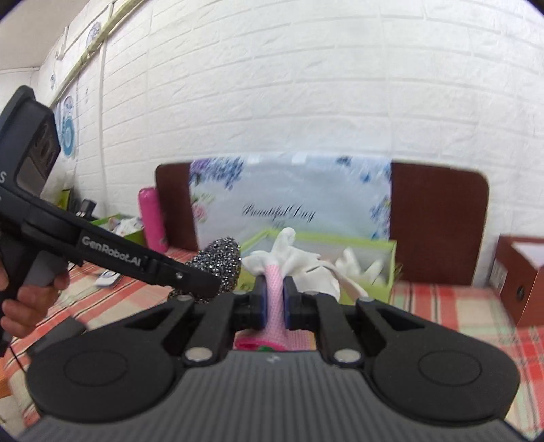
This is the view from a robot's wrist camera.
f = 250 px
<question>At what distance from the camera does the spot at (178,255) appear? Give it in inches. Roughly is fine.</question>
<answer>about 26 in</answer>
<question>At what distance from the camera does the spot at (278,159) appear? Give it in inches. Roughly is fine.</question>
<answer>about 21 in</answer>
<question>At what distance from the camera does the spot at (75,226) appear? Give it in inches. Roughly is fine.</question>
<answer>about 4 in</answer>
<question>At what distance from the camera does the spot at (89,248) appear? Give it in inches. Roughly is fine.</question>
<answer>about 4 in</answer>
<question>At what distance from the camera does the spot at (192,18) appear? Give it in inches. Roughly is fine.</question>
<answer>about 21 in</answer>
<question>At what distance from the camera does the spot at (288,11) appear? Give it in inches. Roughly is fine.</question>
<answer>about 17 in</answer>
